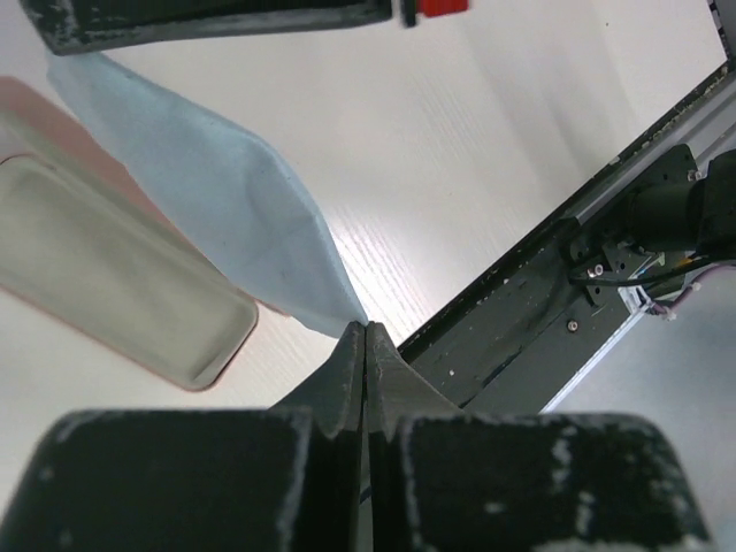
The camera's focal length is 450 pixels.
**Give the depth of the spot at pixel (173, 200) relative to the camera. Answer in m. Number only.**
0.149

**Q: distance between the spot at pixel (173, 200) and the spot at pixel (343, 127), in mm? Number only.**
200

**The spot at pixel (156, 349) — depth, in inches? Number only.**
11.0

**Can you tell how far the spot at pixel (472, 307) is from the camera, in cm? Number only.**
37.0

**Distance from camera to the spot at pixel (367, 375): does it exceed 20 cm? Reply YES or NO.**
NO.

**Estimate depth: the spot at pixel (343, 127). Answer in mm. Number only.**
325

